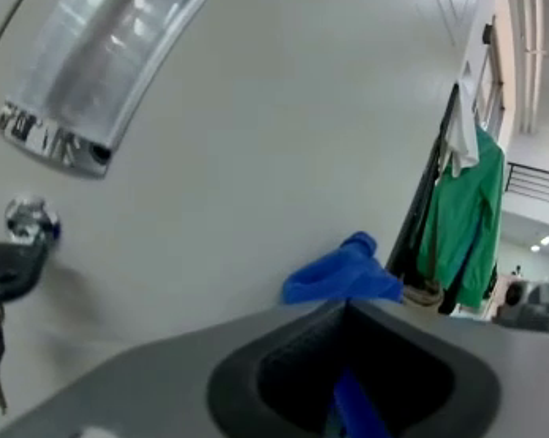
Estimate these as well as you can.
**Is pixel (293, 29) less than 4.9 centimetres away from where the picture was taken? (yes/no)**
No.

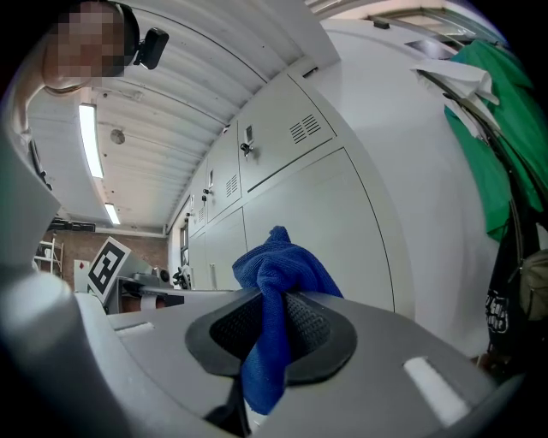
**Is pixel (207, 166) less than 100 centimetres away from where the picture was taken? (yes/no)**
Yes.

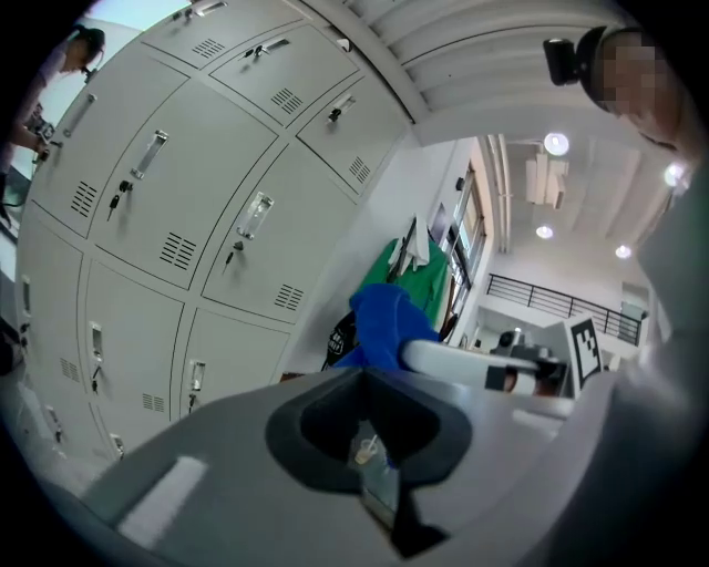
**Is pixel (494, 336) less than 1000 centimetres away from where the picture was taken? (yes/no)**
Yes.

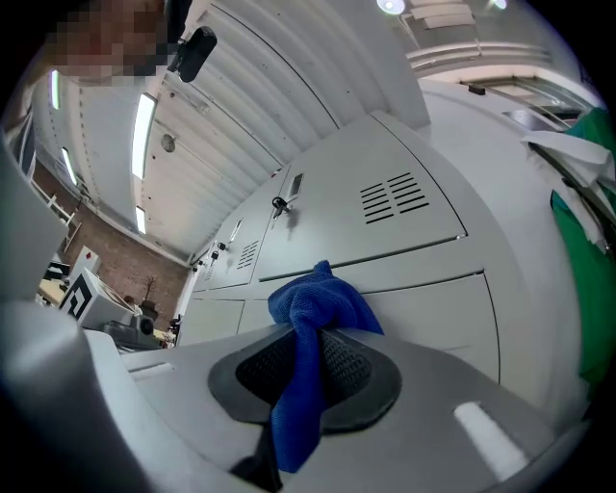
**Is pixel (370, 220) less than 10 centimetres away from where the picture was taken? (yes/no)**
No.

